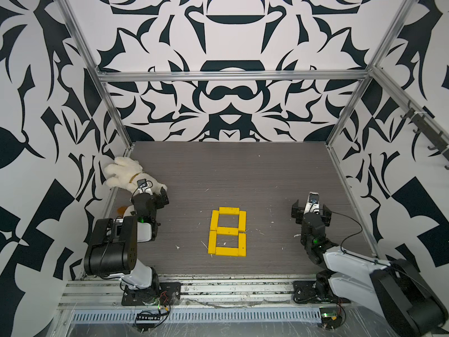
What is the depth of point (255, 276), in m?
0.813
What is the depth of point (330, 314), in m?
0.723
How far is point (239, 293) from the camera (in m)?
0.769
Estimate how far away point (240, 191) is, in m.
1.036
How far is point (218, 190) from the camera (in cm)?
103.2
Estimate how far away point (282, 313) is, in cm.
72.4
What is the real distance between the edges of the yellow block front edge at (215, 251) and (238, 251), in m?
0.092
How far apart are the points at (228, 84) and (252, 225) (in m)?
0.650
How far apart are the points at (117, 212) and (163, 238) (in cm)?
24.1
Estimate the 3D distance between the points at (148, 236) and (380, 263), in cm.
62.6
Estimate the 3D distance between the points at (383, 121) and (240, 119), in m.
0.633
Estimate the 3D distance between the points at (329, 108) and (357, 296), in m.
0.870
